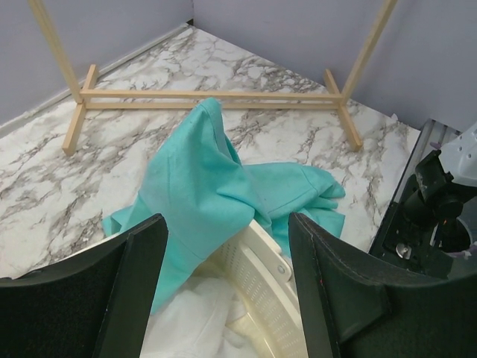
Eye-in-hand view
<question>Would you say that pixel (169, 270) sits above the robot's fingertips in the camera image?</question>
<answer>No.</answer>
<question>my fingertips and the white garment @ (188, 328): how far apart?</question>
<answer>0.242 m.</answer>
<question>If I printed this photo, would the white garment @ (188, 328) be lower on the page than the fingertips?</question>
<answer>Yes.</answer>
